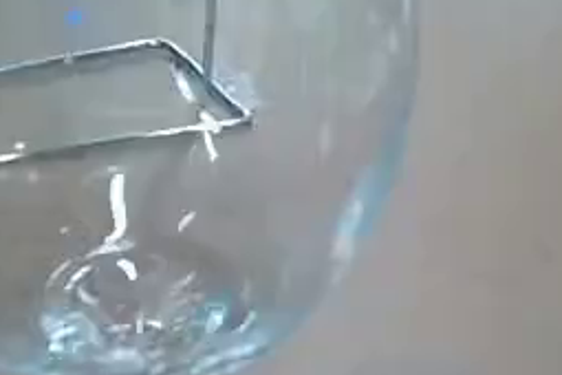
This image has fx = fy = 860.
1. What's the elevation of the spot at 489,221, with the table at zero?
0.0 centimeters
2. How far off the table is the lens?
18.3 centimeters
